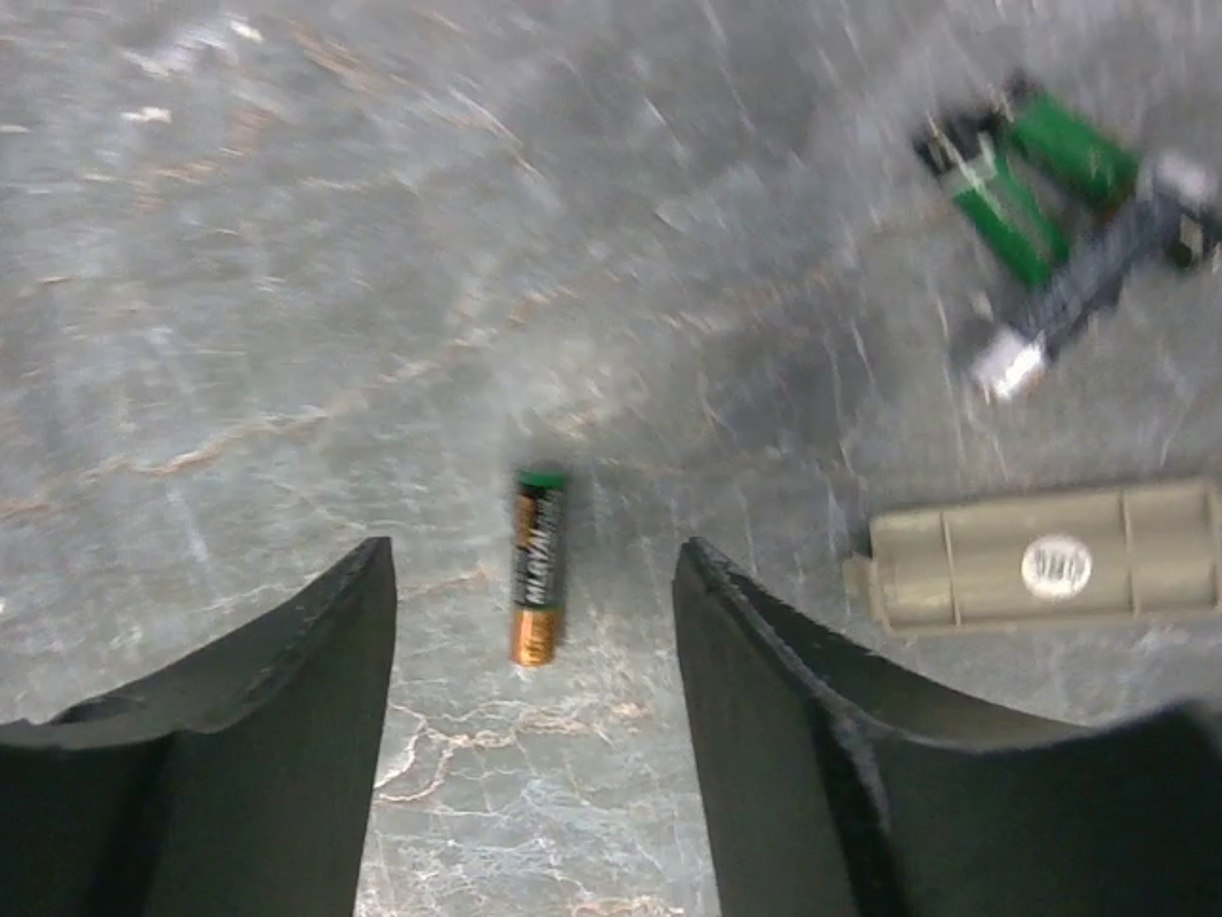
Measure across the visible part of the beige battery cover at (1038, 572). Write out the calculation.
True span ≈ 2.4 cm
Edge pixels: (1031, 497), (1044, 624)
Span in the image = sqrt((1044 - 1031)^2 + (624 - 497)^2) = 128 px
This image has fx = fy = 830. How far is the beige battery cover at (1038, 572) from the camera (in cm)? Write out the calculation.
Depth = focal length * true span / span in the image = 830 * 2.4 / 128 = 15.6 cm
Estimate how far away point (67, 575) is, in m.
0.231
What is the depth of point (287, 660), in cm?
9.0
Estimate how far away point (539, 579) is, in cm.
17.7
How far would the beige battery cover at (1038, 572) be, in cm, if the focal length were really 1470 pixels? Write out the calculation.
Depth = focal length * true span / span in the image = 1470 * 2.4 / 128 = 27.6 cm
